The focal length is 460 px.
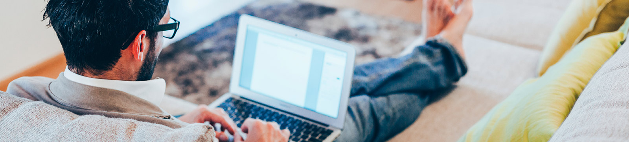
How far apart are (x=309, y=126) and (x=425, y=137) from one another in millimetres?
310

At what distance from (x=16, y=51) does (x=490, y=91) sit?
81.1 inches

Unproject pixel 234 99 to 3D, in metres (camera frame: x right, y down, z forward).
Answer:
(-0.23, 0.08, 1.30)

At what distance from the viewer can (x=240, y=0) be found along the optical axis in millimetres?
3125

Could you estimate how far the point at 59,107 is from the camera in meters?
0.69

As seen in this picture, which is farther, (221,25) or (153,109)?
(221,25)

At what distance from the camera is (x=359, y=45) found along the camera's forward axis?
8.39 feet

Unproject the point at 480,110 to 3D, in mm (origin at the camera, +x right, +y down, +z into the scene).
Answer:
(477, 113, 1309)

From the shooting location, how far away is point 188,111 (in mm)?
1309

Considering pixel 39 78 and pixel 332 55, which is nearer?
pixel 39 78

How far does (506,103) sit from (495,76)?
517mm

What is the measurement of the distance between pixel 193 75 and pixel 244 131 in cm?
132

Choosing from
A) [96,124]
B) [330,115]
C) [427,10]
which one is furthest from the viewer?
[427,10]

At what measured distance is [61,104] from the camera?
2.52 feet

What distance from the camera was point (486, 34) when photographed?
181 centimetres

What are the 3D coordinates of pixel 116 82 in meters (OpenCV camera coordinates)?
(-0.35, 0.02, 0.81)

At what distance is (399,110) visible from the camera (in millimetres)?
1280

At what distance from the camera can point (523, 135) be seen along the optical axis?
0.80 metres

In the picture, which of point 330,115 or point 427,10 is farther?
point 427,10

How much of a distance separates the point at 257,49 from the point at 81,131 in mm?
629

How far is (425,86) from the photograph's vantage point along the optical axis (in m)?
1.37

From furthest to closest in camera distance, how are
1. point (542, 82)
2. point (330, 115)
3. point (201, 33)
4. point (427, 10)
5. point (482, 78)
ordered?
point (201, 33), point (427, 10), point (482, 78), point (330, 115), point (542, 82)

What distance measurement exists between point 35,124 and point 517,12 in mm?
1823
